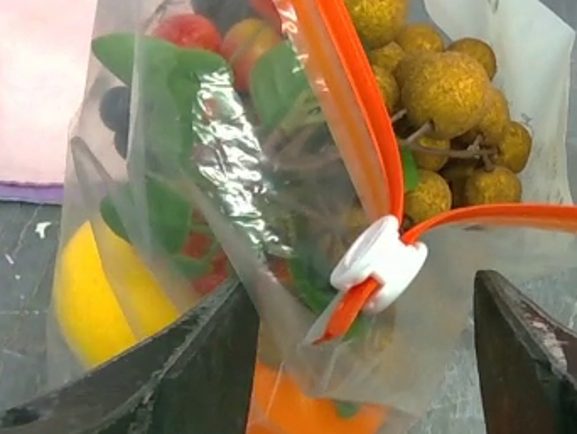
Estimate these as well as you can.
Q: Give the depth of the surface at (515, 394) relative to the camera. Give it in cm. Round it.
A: 10 centimetres
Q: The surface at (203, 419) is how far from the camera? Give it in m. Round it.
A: 0.10 metres
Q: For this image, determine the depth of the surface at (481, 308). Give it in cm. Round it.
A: 13 centimetres
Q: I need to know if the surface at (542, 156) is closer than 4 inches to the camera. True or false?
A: false
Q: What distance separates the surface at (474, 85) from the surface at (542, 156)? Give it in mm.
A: 44 millimetres
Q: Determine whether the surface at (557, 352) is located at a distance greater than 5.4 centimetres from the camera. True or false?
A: true
